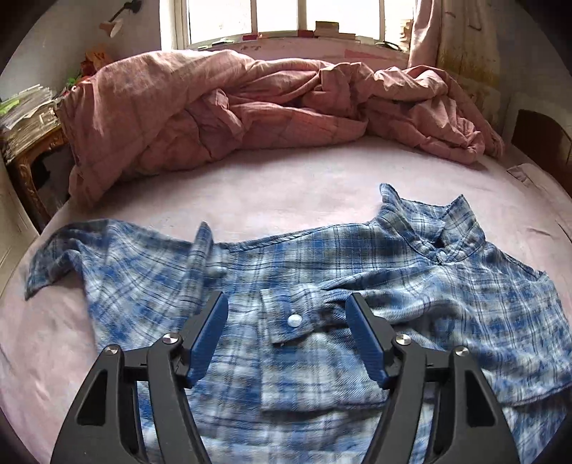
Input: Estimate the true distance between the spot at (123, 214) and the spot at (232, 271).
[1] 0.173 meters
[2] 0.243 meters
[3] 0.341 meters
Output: 2
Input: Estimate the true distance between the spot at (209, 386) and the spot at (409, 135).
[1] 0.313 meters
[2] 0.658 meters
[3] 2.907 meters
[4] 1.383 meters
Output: 2
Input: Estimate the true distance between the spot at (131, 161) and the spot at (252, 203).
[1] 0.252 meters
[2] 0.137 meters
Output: 1
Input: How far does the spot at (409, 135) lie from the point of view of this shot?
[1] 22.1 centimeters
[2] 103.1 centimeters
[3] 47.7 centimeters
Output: 3
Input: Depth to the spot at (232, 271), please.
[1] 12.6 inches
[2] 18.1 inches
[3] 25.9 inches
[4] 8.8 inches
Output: 4
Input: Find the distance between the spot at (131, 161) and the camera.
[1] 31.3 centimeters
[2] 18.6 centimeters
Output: 1
